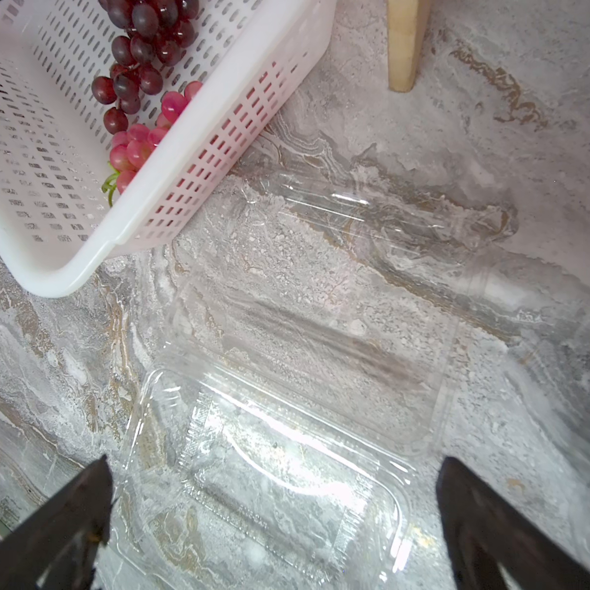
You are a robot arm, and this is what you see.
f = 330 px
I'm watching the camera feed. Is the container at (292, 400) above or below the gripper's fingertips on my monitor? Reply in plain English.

In the image, the container at (292, 400) is above the gripper's fingertips.

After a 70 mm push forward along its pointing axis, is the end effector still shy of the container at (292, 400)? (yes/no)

yes

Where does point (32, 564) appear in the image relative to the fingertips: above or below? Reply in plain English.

In the image, point (32, 564) is below the fingertips.

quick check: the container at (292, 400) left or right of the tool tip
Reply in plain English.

The container at (292, 400) lies to the gripper's right.

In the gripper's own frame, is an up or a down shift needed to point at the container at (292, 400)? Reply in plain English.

The gripper should go down.

